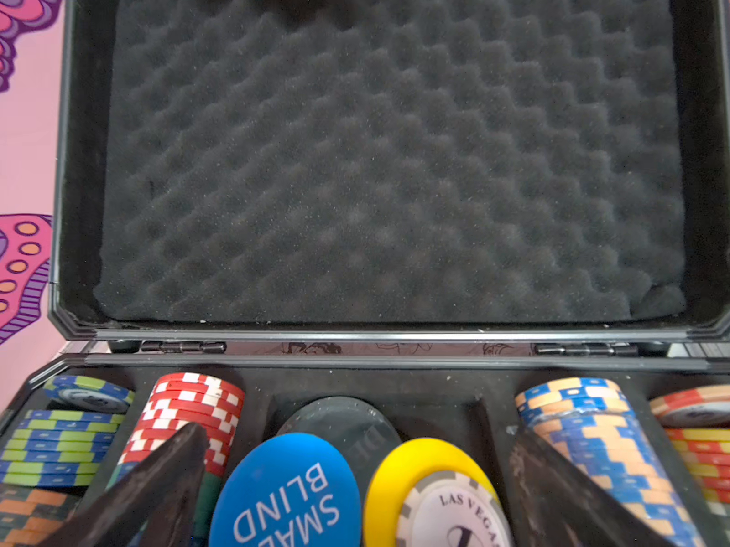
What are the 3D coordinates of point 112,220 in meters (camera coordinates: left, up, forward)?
(0.138, 0.027, 0.164)

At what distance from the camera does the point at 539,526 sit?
0.270ft

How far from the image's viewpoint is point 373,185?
0.163 metres

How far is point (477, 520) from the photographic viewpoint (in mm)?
102

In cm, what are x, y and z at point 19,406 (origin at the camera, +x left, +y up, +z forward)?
(15.0, -5.4, 13.0)

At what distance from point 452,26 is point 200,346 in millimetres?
203

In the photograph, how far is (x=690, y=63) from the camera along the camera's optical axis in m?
0.152

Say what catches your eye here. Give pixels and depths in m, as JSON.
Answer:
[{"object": "blue disc", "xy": [284, 492], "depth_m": 0.104}, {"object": "yellow-rimmed chip", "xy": [441, 502], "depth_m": 0.102}]

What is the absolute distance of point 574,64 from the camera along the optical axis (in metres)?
0.164

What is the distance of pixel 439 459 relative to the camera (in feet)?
0.369

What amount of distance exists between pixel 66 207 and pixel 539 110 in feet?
0.841

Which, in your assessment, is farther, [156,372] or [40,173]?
[40,173]

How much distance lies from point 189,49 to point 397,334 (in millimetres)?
186

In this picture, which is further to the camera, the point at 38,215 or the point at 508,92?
the point at 38,215

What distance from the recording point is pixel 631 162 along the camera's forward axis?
16.1 cm

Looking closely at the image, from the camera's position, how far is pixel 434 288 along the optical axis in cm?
15.4

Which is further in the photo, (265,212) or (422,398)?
(265,212)
